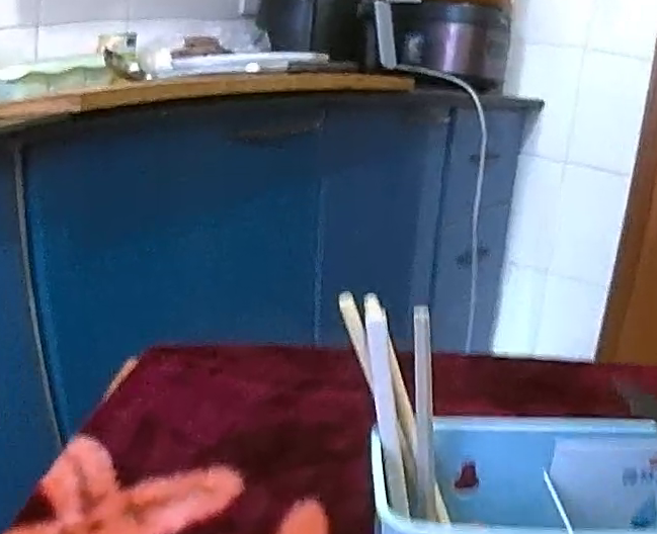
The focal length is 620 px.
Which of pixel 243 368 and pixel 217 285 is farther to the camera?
pixel 217 285

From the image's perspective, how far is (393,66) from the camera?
3.767 ft

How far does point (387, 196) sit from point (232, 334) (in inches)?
15.47

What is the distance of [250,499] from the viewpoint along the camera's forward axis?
0.324m

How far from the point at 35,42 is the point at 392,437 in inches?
42.66

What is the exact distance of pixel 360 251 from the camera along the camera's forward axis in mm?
1071

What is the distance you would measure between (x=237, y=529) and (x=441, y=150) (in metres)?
1.009

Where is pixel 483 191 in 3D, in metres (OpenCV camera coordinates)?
(0.341, -0.178, 1.394)

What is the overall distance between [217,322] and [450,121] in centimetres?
64.2

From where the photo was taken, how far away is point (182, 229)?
0.751 m

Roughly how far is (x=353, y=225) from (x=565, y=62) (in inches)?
30.43

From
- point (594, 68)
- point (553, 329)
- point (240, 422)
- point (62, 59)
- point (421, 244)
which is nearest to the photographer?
point (240, 422)

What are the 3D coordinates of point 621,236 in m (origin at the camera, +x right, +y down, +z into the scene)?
(0.684, -0.098, 1.385)

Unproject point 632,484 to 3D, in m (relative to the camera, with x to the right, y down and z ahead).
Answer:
(0.118, 0.082, 0.212)

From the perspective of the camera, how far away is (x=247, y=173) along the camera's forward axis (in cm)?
81.5

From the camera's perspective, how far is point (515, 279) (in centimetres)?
161.0

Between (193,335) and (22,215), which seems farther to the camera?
(193,335)

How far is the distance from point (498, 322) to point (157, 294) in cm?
115.2

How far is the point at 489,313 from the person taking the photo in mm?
1603

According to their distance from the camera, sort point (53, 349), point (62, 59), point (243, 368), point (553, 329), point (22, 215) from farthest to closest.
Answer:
point (553, 329) > point (62, 59) > point (53, 349) > point (22, 215) > point (243, 368)

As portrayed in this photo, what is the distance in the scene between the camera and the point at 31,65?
2.954 ft

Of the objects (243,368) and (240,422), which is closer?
(240,422)

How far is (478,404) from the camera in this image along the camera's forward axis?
0.420m
